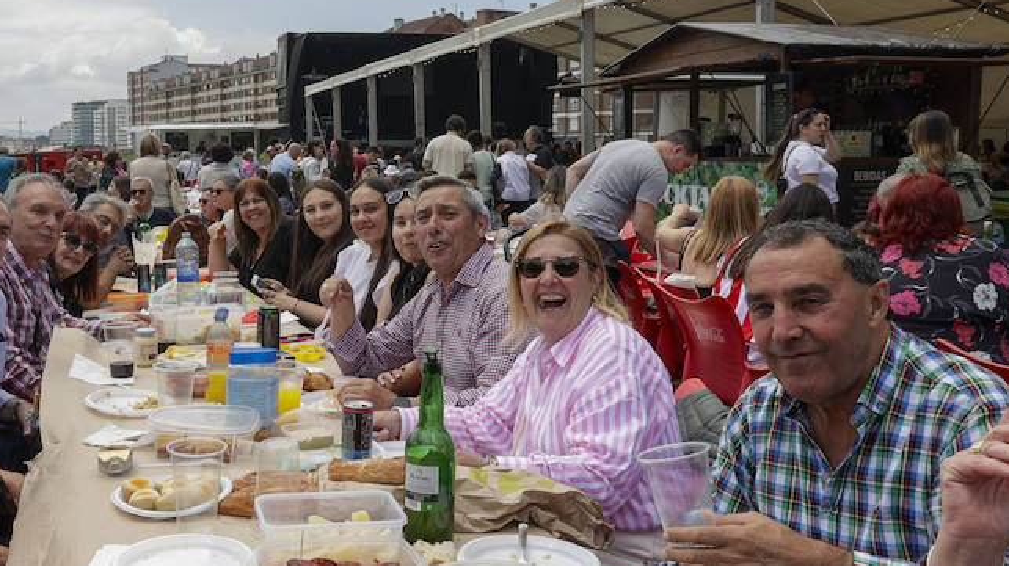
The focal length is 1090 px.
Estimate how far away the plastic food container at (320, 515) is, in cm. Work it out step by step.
Opposite edges: (255, 510), (405, 513)
Actual size ≈ 35.7 cm
Apparent size = √((405 - 255)² + (513 - 510)²) = 150 px
Depth = focal length × actual size / apparent size = 1090 × 35.7 / 150 = 259.4 cm
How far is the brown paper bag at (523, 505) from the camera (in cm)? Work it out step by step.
Opposite edges: (454, 513), (611, 527)
Actual size ≈ 38.8 cm
Apparent size = √((611 - 454)² + (527 - 513)²) = 158 px
Depth = focal length × actual size / apparent size = 1090 × 38.8 / 158 = 267.7 cm
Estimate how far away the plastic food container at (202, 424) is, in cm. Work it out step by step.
Opposite edges: (146, 419), (259, 427)
Actual size ≈ 36.7 cm
Apparent size = √((259 - 146)² + (427 - 419)²) = 113 px
Depth = focal length × actual size / apparent size = 1090 × 36.7 / 113 = 354.0 cm
